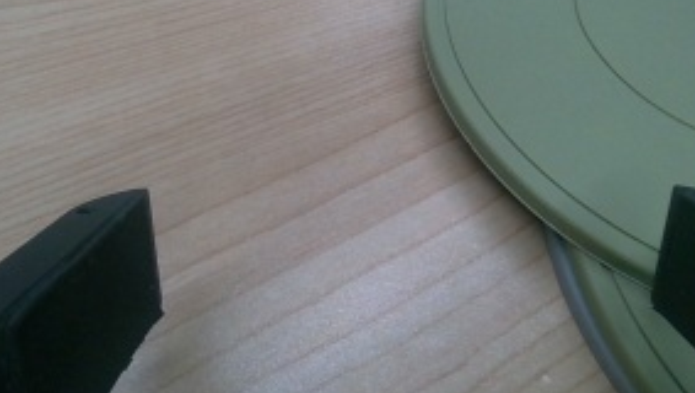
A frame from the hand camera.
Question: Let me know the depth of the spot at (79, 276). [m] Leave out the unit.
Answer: 0.068

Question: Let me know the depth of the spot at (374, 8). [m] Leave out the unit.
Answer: 0.157

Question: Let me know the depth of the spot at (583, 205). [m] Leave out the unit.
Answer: 0.113

